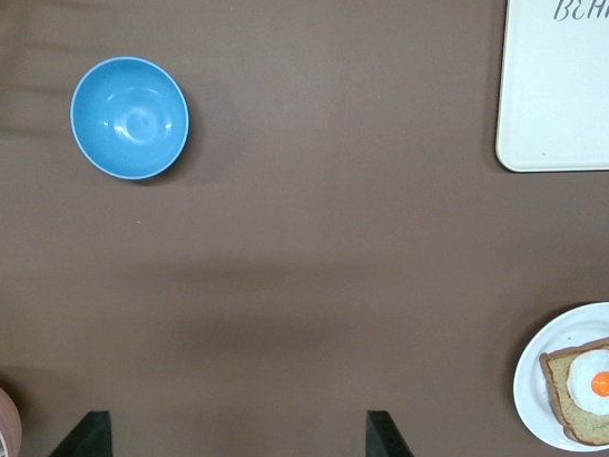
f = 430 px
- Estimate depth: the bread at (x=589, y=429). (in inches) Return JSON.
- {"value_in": 21.9}
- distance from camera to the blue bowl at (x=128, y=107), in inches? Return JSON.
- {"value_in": 20.8}
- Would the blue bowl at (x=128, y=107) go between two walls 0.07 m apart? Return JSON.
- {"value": false}
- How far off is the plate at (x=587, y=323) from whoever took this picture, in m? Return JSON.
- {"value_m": 0.579}
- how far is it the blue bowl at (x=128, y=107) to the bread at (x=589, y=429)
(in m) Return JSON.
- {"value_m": 0.719}
